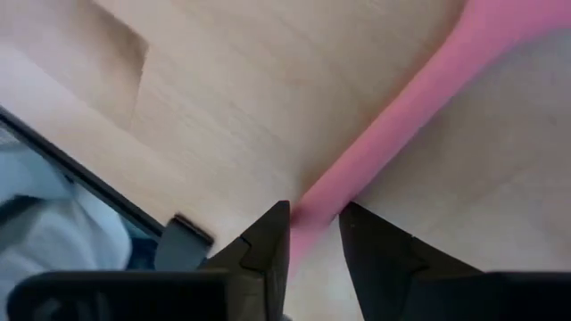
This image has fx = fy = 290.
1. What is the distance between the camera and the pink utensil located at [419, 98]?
Roughly 7.2 centimeters.
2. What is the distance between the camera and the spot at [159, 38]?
Roughly 8.5 centimeters.
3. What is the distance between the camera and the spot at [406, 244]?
Roughly 6.9 centimeters.
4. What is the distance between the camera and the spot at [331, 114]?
Roughly 8.0 centimeters.
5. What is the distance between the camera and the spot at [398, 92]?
Roughly 7.3 centimeters.
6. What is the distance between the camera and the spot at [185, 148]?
Roughly 10.0 centimeters.
